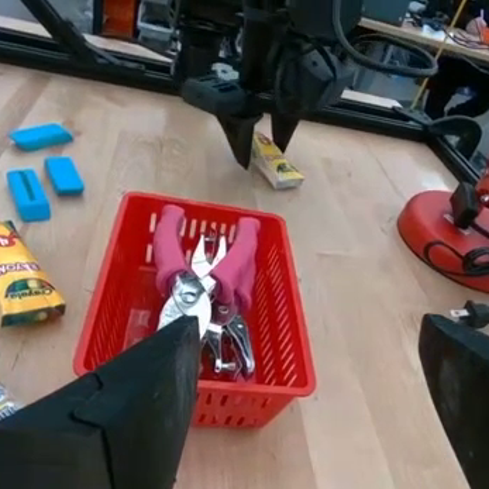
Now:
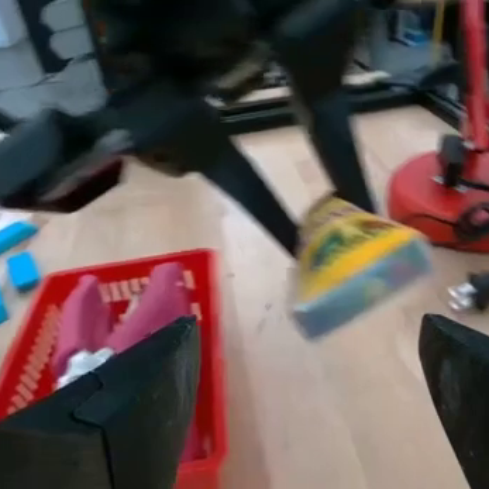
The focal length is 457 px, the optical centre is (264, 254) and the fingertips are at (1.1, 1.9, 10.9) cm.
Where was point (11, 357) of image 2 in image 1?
[108, 262]
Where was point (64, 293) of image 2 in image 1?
[147, 215]
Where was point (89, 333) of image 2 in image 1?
[186, 260]
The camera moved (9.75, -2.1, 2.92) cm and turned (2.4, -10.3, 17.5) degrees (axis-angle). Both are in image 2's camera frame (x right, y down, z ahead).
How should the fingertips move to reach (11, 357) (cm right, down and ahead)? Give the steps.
In image 1: (108, 262)
Lens distortion: small
Without the rotation = (108, 262) rotated by (-2.4, 10.3, -17.5) degrees = (206, 313)
Shift in x = 206 - 11 = 195 px
Pixels from centre = 206 - 264 = -58 px
Depth = (focal length * move right - pixels from centre * move ahead) / shift = (457 * 9.75 - (-58) * 2.92) / 195 = (4455.75 - (-169.36)) / 195 = 4625.11 / 195 = 23.7 cm
Right of the camera = (x - centre x) * depth / focal length = (11 - 264) * 23.7 / 457 = -13.1 cm
Down from the camera = (y - centre y) * depth / focal length = (357 - 254) * 23.7 / 457 = 5.3 cm
From the fingertips = (right, down, depth) - fingertips = (-13.1, 5.3, 23.7) - (1.1, 1.9, 10.9) = (-14.2, 3.4, 12.8) cm
Would closing now pinch that exact spot? no
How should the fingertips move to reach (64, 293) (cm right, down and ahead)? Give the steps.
In image 1: (147, 215)
Lens distortion: small
Without the rotation = (147, 215) rotated by (-2.4, 10.3, -17.5) degrees = (227, 258)
Shift in x = 227 - 64 = 163 px
Pixels from centre = 227 - 264 = -37 px
Depth = (focal length * move right - pixels from centre * move ahead) / shift = (457 * 9.75 - (-37) * 2.92) / 163 = (4455.75 - (-108.04)) / 163 = 4563.79 / 163 = 28.0 cm
Right of the camera = (x - centre x) * depth / focal length = (64 - 264) * 28.0 / 457 = -12.3 cm
Down from the camera = (y - centre y) * depth / focal length = (293 - 254) * 28.0 / 457 = 2.4 cm
From the fingertips = (right, down, depth) - fingertips = (-12.3, 2.4, 28.0) - (1.1, 1.9, 10.9) = (-13.4, 0.5, 17.1) cm
Would closing now pinch that exact spot? no
